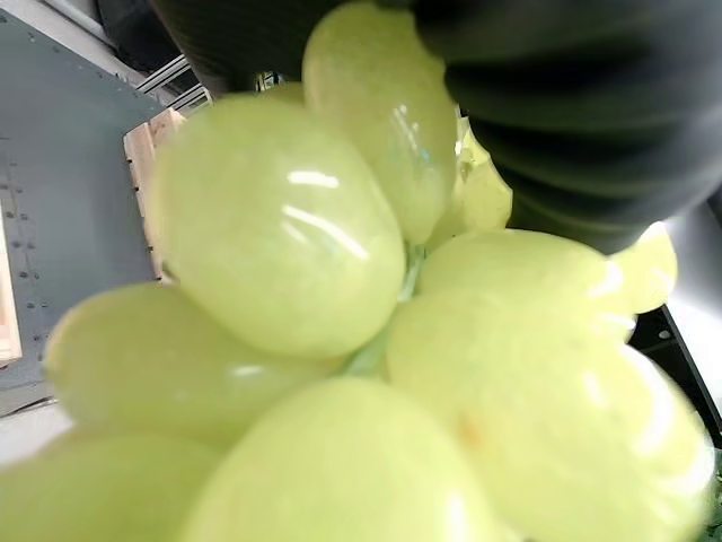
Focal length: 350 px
The camera sees point (16, 178) at a depth of twenty-one inches.
In the real scene, point (666, 518) and point (16, 178) are separated by thirty-one inches, point to point.
Along the camera's viewing axis, point (568, 247) is three inches out.
Measured from the camera, point (698, 154) is two inches away.
Point (473, 299) sits three inches from the camera.
From point (41, 513) to point (680, 416) it is five inches.
